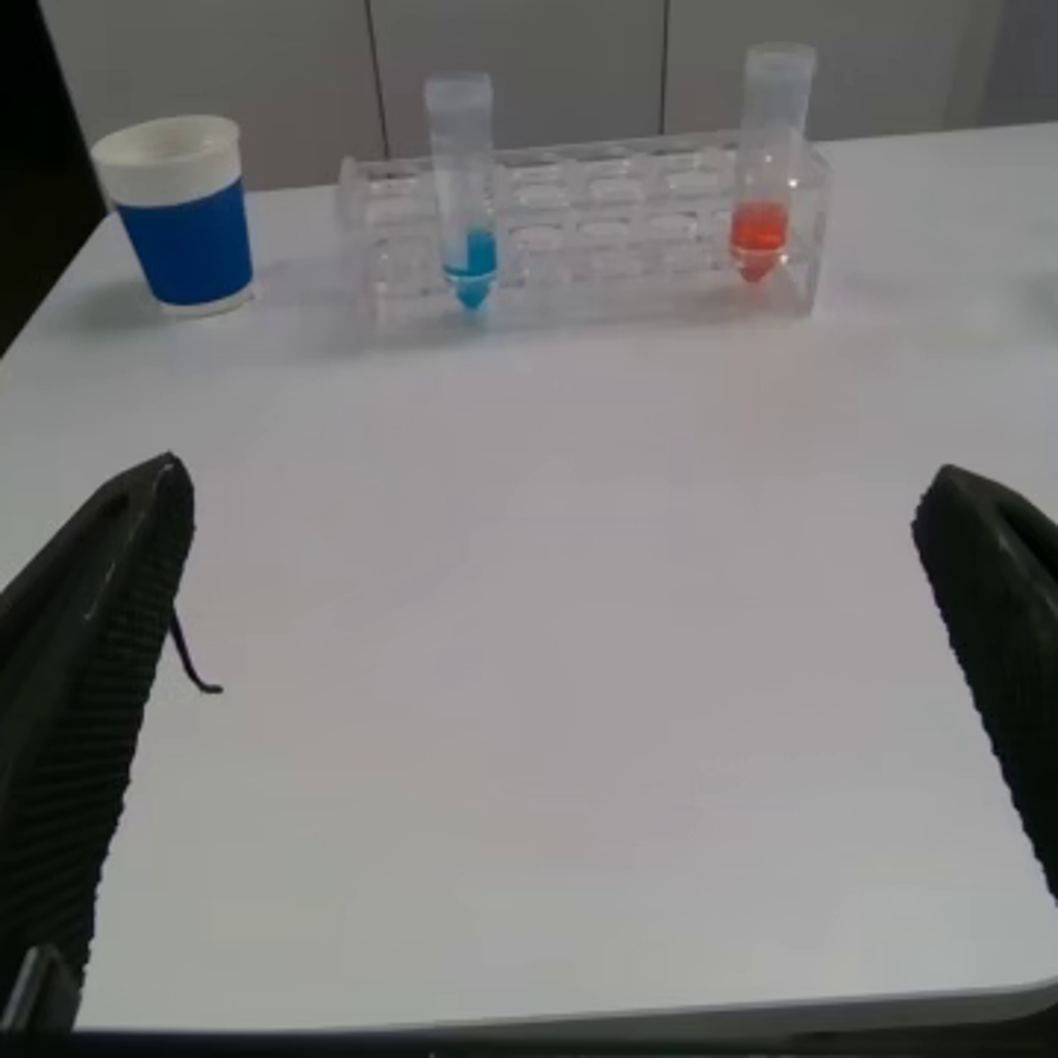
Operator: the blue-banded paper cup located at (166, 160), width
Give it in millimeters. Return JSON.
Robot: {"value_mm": 62}
